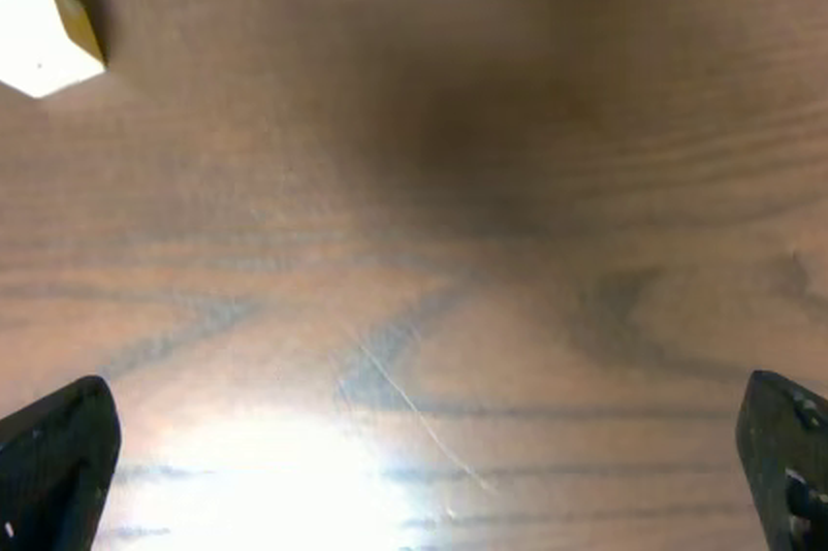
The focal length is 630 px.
Shift the hand to face the block seen at (30, 26): how much over and up or down?
[A] right by 0.138 metres / up by 0.035 metres [B] left by 0.138 metres / up by 0.035 metres [C] left by 0.138 metres / down by 0.035 metres [D] right by 0.138 metres / down by 0.035 metres
Answer:
B
